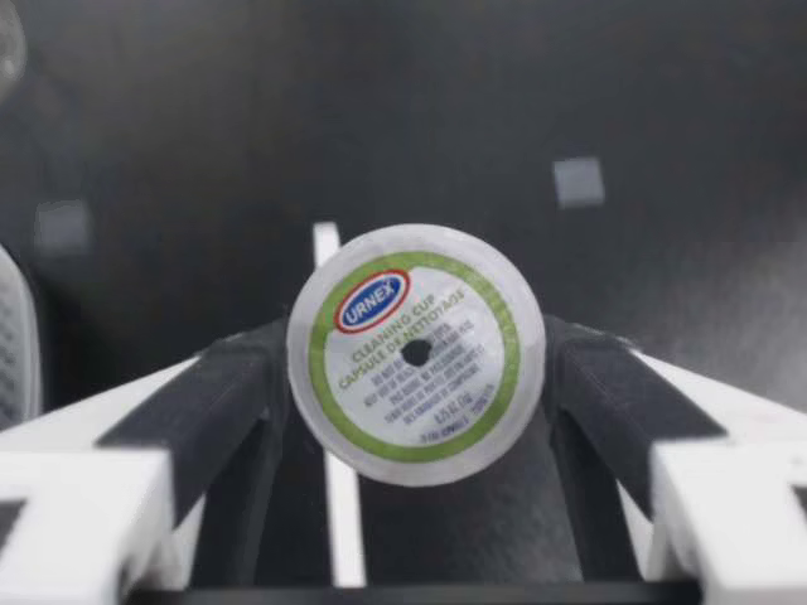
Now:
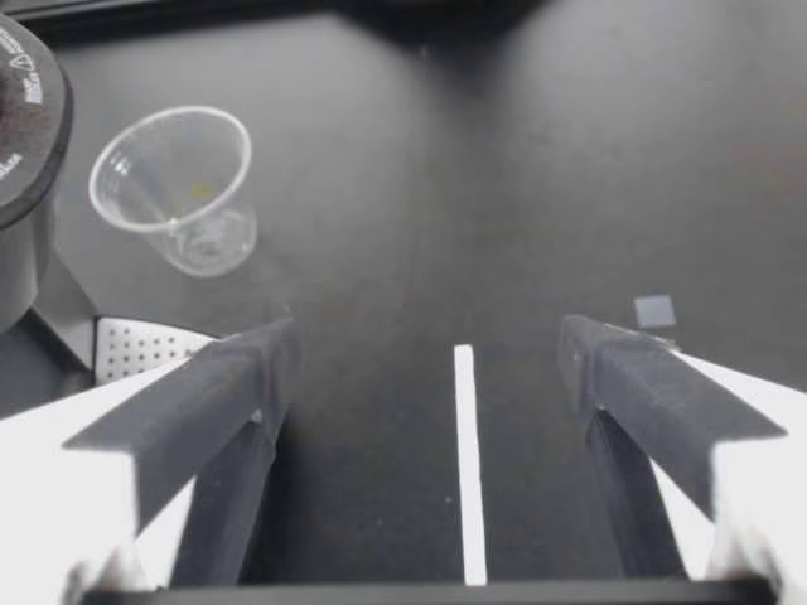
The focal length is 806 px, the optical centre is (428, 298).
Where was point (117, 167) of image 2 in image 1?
out of view
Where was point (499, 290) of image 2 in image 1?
[374, 144]
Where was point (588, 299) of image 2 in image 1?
[492, 160]
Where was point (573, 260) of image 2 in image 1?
[473, 104]
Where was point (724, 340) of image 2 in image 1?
[664, 222]
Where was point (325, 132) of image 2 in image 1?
out of view
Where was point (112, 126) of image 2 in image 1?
out of view
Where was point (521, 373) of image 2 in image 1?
hidden
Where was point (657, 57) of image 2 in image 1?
out of view
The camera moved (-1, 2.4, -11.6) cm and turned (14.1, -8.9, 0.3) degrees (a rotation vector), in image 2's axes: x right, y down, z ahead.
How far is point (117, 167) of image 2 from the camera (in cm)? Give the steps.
Same point in image 1: out of view, so can't triangulate
Depth ≈ 46.8 cm
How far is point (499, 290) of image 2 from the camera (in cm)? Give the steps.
Same point in image 1: (374, 144)
Lens distortion: small
With the camera's turn undone = (374, 144) rotated by (-14.1, 8.9, -0.3) degrees = (500, 344)
Disparity in y = 344 - 290 = 54 px
Pixels from centre = 344 - 298 = 46 px
Depth = (focal length × move down - pixels from centre × move ahead) / disparity = (806 × 2.4 - 46 × (-11.6)) / 54 = (1934.4 - (-533.6)) / 54 = 2468 / 54 = 45.7 cm
